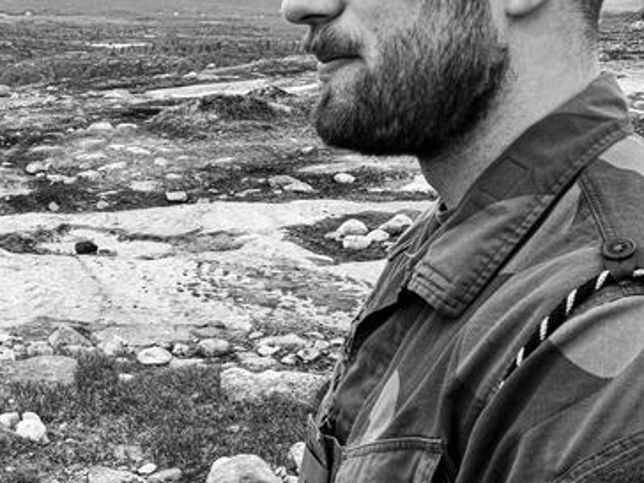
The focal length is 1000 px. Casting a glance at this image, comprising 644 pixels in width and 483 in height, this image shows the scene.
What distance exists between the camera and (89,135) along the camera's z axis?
13.9m

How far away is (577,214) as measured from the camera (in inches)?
52.2

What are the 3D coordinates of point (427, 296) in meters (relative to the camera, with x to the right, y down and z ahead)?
(0.14, 0.07, 1.38)

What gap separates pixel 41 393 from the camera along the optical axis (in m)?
5.47

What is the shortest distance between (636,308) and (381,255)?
7010 mm

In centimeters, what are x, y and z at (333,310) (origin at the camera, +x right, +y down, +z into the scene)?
(7, 48, 701)

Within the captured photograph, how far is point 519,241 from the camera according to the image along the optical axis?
1360 mm

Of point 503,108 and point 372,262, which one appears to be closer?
point 503,108

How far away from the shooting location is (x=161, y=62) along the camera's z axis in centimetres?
2878

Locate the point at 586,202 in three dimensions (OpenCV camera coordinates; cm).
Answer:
(33, -5, 133)

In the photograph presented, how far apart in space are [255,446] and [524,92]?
150 inches

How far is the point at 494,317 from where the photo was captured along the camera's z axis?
1257mm

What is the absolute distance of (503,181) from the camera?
142 centimetres

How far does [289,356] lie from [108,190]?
507 centimetres

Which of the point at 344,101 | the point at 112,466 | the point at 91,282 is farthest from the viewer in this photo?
the point at 91,282

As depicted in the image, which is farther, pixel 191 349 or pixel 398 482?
pixel 191 349

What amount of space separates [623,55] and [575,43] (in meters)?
24.6

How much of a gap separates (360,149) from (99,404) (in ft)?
13.8

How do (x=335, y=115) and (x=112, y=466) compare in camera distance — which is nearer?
(x=335, y=115)

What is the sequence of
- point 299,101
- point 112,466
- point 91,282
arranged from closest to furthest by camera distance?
point 112,466
point 91,282
point 299,101

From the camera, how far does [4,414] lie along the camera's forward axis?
5223 mm

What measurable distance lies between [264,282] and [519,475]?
6512 mm

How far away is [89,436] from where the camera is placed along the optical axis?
5131 millimetres
